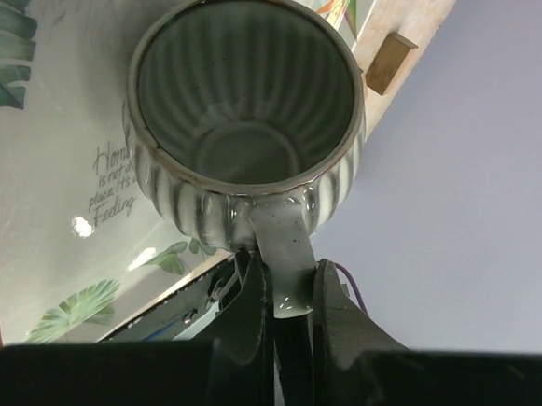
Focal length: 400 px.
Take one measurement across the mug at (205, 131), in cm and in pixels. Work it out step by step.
Actual span ≈ 8.7 cm
Edges: (125, 105), (352, 181)
Apparent span = √((352 - 125)² + (181 - 105)²) = 239 px
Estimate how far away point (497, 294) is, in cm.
74.5
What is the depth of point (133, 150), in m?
0.145
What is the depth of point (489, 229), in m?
0.711
